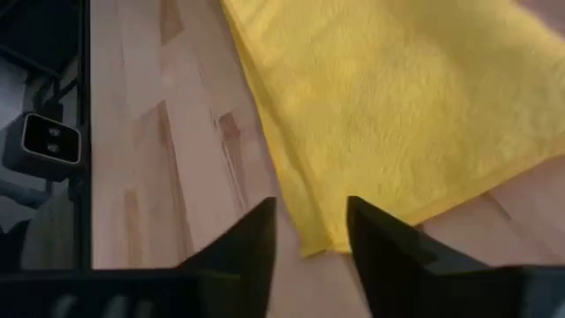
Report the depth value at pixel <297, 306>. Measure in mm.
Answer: ~147 mm
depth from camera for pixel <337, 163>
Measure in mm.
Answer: ~165 mm
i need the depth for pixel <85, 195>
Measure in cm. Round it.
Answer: ~25 cm
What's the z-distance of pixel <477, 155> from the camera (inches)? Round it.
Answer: ~5 in
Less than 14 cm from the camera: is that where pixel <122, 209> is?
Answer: no
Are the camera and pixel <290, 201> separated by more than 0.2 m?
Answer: no
